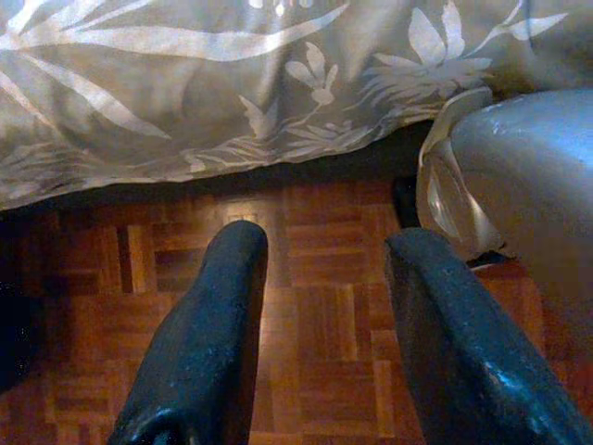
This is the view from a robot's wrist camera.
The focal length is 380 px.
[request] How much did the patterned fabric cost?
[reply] Can't tell from the photo.
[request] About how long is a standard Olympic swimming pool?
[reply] An Olympic swimming pool is 50 metres long.
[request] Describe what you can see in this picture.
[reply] Two dark gripper fingers reach in from the bottom of the view. Beyond them, a greyish-beige cloth with a pale leaf and flower pattern hangs across the top. On the right is a large, rounded, silvery-grey object with a pale, curved piece at its edge.
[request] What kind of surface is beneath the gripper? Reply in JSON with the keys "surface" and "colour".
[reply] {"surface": "wooden parquet floor", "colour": "reddish brown"}
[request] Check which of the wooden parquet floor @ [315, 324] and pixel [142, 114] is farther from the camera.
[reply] wooden parquet floor @ [315, 324]
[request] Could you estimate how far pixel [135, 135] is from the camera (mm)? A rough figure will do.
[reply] 257
